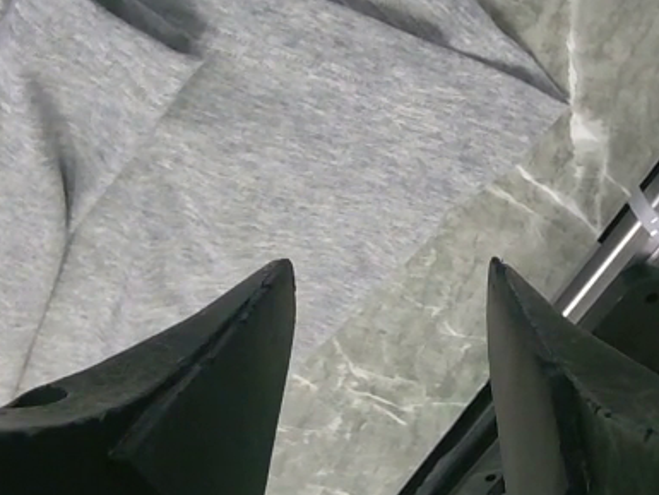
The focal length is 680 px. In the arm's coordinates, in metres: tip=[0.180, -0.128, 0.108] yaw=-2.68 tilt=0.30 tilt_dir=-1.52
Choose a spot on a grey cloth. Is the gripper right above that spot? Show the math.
Grey cloth: pixel (168, 57)
Where the gripper would land: (364, 86)
Error right in the picture ≈ -0.057 m
Error up in the picture ≈ 0.023 m
Picture right, in the arm's axes = (cos(yaw), sin(yaw)) = (cos(-2.68), sin(-2.68)) = (-0.895, -0.445)
Picture up, in the arm's axes = (-sin(yaw), cos(yaw)) = (0.445, -0.895)
Move = error right × picture right + error up × picture up = -0.057 × (-0.895, -0.445) + 0.023 × (0.445, -0.895) = (0.061, 0.005) m
Goal = tip + move = (0.180, -0.128) + (0.061, 0.005) = (0.241, -0.123) m
Length of the move = √(0.061² + 0.005²) = 0.061 m
Lined up (within 0.02 m)? 0.061 ≥ 0.02, so no
